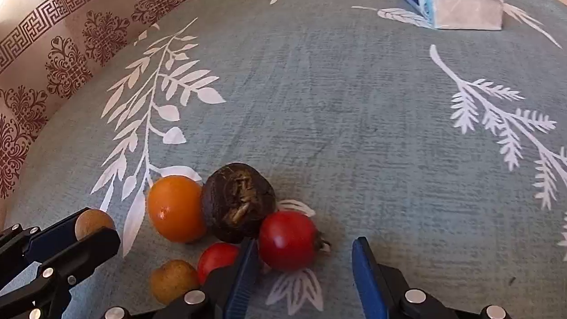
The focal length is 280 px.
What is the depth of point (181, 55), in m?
0.298
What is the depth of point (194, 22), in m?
0.368
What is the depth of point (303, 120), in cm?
18.9
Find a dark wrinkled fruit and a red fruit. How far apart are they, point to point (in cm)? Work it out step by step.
Dark wrinkled fruit: pixel (237, 196), depth ≈ 12.6 cm
Red fruit: pixel (219, 255), depth ≈ 11.9 cm
Offset across the image ≈ 2.8 cm
Depth offset = 12.6 − 11.9 = 0.7 cm
Total distance = √(offset across the image² + depth offset²) = √(2.8² + 0.7²) = 2.9 cm
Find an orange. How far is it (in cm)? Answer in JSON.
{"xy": [174, 196], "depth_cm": 13.4}
